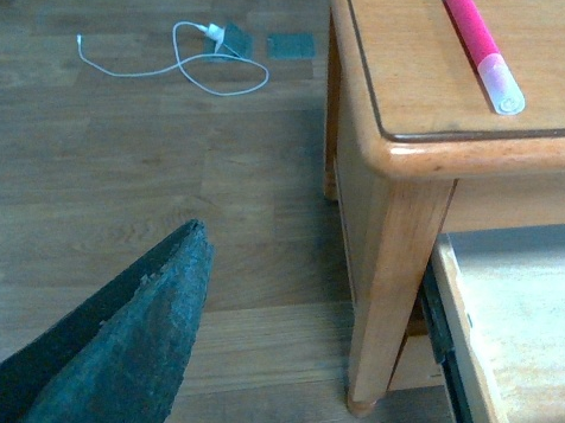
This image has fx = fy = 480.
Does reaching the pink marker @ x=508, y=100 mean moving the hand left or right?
Right.
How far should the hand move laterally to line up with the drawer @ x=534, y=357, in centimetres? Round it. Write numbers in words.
Thirteen centimetres to the right.
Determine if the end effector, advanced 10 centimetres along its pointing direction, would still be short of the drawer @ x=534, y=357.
Yep.
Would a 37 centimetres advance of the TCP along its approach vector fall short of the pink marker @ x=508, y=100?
Nope.
